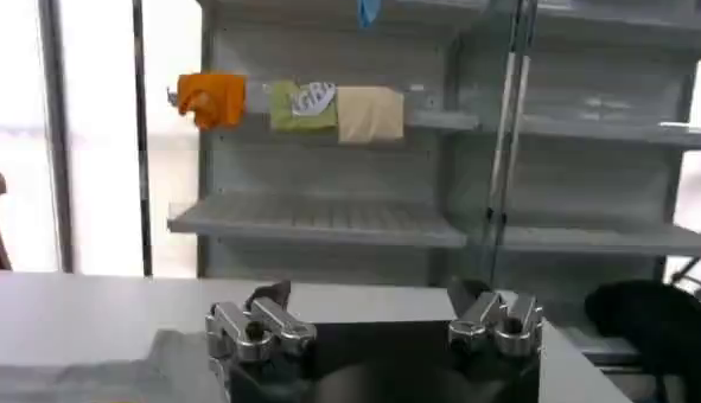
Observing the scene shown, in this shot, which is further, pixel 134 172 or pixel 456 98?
pixel 134 172

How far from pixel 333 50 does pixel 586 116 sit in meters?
1.032

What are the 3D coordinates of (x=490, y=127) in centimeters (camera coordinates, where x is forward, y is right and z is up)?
(109.8, 39.5, 20.9)

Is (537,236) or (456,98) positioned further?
(456,98)

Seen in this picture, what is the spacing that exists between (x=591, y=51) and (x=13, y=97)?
2.385m

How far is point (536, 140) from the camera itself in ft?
4.973

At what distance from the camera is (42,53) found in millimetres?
1649

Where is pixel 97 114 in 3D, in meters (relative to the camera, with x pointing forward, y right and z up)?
(1.701, -1.080, 0.372)

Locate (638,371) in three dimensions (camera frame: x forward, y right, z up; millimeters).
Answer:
(1177, 896, -529)

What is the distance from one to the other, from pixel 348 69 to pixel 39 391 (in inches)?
52.45

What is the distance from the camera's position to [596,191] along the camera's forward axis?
5.167 ft

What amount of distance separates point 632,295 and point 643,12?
91.2 cm

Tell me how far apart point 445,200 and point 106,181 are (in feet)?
4.830

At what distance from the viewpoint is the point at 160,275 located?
5.987 ft

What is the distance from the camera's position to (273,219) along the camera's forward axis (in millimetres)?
1237

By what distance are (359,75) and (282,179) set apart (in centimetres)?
49.5

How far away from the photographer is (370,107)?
1126 millimetres

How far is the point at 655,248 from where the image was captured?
124.8 cm

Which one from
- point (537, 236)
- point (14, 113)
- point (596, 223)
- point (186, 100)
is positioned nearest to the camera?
point (186, 100)

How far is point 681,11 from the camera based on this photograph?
1.165m

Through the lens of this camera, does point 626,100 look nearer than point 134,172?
Yes

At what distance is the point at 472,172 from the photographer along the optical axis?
1.237 metres

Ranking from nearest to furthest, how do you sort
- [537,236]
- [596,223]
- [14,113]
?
1. [537,236]
2. [596,223]
3. [14,113]
